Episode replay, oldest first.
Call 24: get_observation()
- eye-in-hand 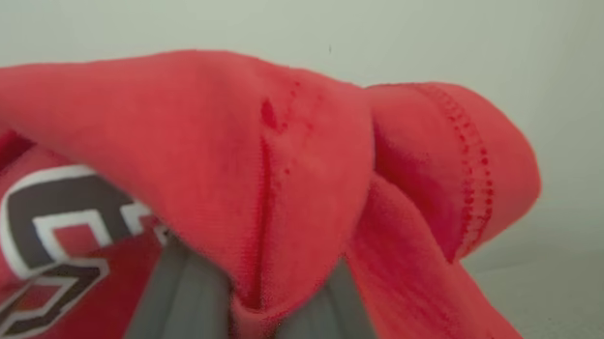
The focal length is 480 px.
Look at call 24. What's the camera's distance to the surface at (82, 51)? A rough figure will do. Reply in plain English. Seen from the camera, the surface at (82, 51) lies at a depth of 55 cm.
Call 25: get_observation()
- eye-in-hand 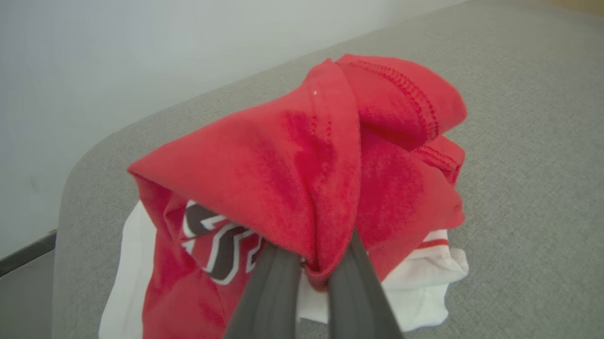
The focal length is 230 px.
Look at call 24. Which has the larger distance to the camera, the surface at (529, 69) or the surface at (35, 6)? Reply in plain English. Of the surface at (529, 69) and the surface at (35, 6), the one farther from the camera is the surface at (529, 69).
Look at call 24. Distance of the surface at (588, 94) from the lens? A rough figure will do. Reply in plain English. Measured from the camera, the surface at (588, 94) is 78 cm away.
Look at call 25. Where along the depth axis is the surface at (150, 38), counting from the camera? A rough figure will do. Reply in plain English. The camera sees the surface at (150, 38) at a depth of 45 cm.
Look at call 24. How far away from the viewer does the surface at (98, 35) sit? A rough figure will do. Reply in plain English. Judging by eye, the surface at (98, 35) is 55 cm from the camera.
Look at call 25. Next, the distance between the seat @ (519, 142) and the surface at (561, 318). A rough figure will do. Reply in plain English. The surface at (561, 318) lies at a distance from the seat @ (519, 142) of about 15 cm.
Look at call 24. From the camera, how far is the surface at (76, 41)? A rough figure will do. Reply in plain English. From where the picture was taken, the surface at (76, 41) is about 55 cm away.
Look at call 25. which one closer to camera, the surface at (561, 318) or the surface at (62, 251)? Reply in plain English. Of the surface at (561, 318) and the surface at (62, 251), nearest the camera position is the surface at (561, 318).
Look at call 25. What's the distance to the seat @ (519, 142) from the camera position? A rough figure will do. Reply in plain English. The depth of the seat @ (519, 142) is 20 cm.
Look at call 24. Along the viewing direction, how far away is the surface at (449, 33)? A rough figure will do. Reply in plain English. In camera coordinates, the surface at (449, 33) has a depth of 68 cm.
